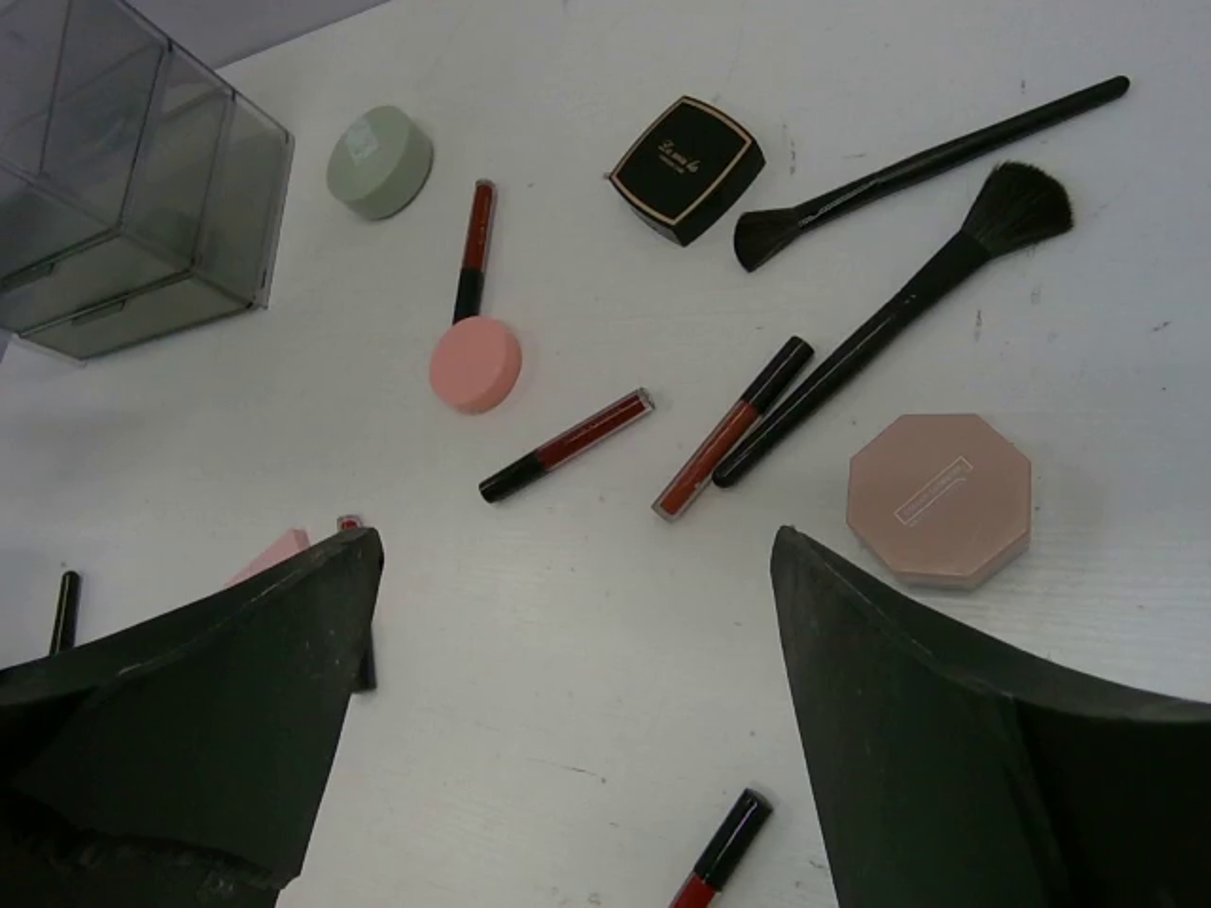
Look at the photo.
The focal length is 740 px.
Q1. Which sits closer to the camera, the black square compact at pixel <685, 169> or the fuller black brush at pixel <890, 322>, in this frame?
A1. The fuller black brush.

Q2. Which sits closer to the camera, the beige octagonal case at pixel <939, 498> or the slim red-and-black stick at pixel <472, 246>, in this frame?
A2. The beige octagonal case.

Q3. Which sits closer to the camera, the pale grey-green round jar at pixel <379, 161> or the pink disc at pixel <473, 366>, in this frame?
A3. The pink disc.

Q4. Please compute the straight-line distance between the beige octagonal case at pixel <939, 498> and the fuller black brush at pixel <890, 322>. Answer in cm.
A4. 8.7 centimeters.

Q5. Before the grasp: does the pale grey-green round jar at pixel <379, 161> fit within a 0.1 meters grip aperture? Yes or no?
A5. Yes.

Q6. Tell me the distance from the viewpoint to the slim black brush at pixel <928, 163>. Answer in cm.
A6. 33.6 centimeters.

